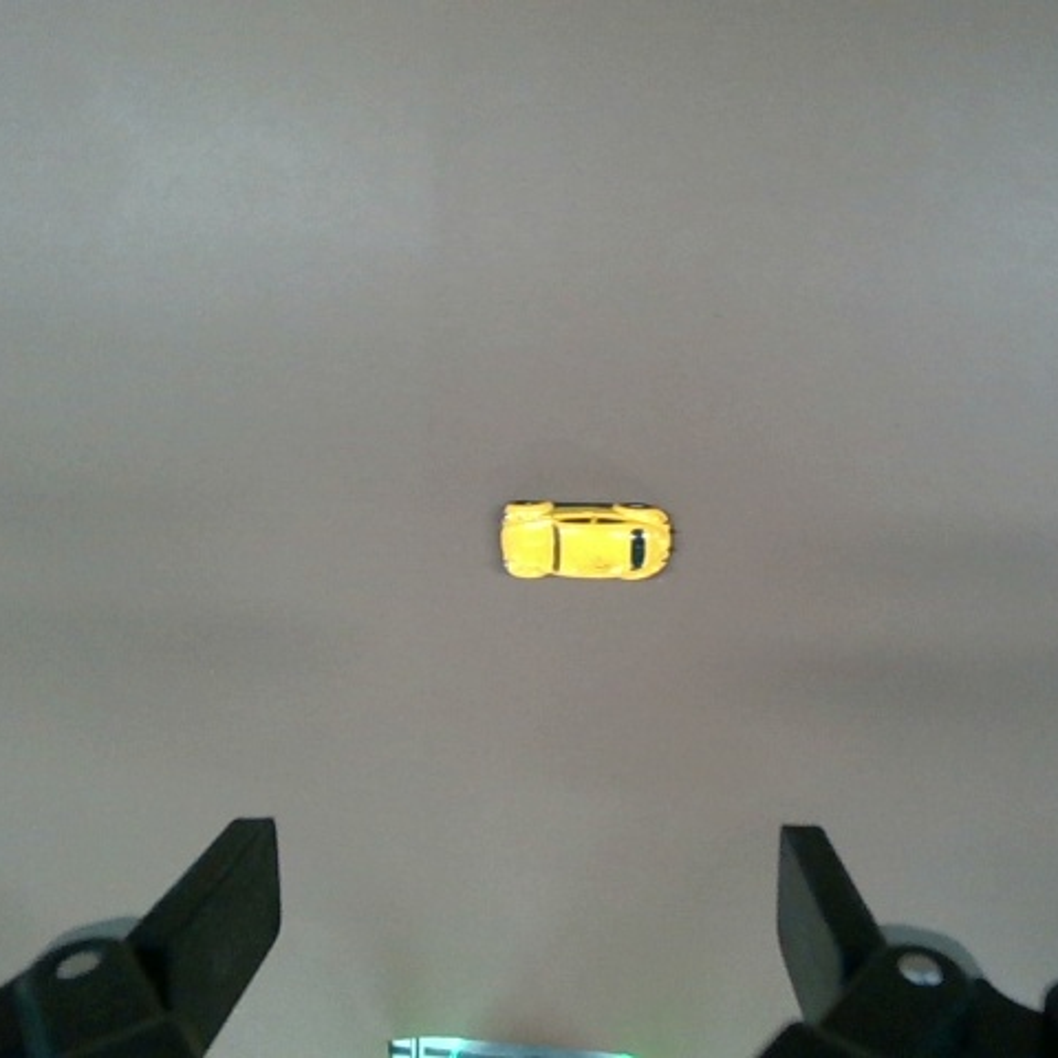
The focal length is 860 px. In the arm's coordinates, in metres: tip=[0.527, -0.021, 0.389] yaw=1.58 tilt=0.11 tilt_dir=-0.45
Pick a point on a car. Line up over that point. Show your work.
Car: at (598, 541)
Spot straight below the gripper: (599, 494)
Gap right in the picture ≈ 0.000 m
Gap up in the picture ≈ -0.023 m
Picture right, in the arm's axes = (cos(yaw), sin(yaw)) = (cos(1.58), sin(1.58)) = (-0.009, 1.000)
Picture up, in the arm's axes = (-sin(yaw), cos(yaw)) = (-1.000, -0.009)
Move = gap right * picture right + gap up * picture up = 0.000 * (-0.009, 1.000) + (-0.023) * (-1.000, -0.009) = (0.023, 0.000) m
Goal = tip + move = (0.527, -0.021) + (0.023, 0.000) = (0.550, -0.021) m
Distance to move = sqrt(0.023^2 + 0.000^2) = 0.023 m
Lined up before the move (within 0.02 m)? 0.023 >= 0.02, so no
